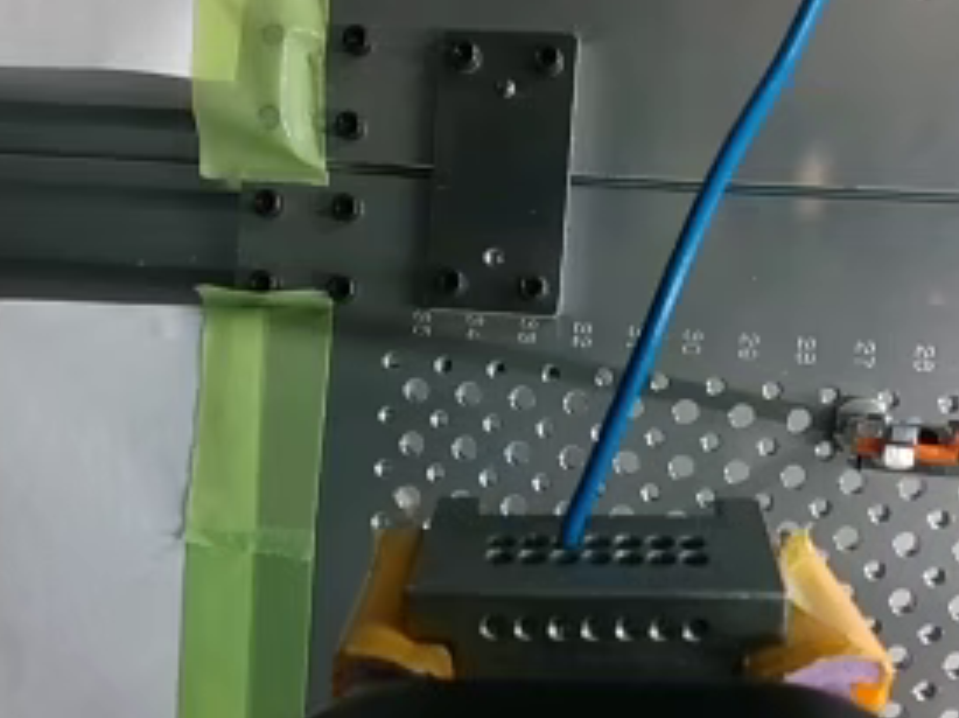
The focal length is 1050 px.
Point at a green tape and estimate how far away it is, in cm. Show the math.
Pixel: (264, 330)
Endpoints: (188, 547), (314, 556)
Span in pixels = sqrt((314 - 188)^2 + (556 - 547)^2) = 126 px
Physical span ≈ 4.9 cm
Distance from the camera = focal length * physical span / span in pixels = 1050 * 4.9 / 126 = 40.8 cm
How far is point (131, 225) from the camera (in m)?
0.41
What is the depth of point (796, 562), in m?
0.13
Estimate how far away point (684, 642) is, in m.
0.12
